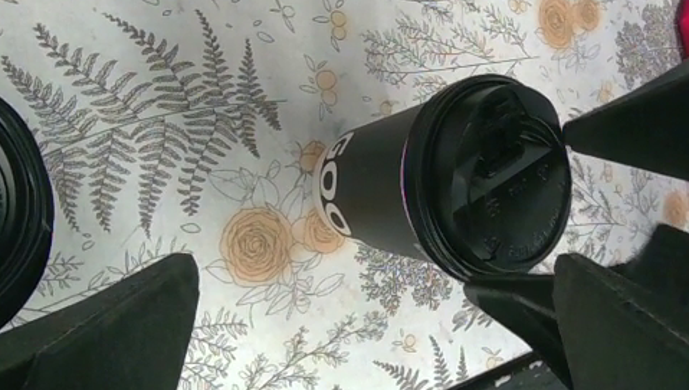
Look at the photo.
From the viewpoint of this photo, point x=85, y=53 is 27.9 centimetres away.
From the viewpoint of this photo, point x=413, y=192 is 24.2 centimetres away.
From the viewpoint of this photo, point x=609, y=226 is 48.5 centimetres away.
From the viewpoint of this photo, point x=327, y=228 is 34.3 centimetres away.
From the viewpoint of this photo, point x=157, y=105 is 29.5 centimetres away.
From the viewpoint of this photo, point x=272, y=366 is 32.5 centimetres away.
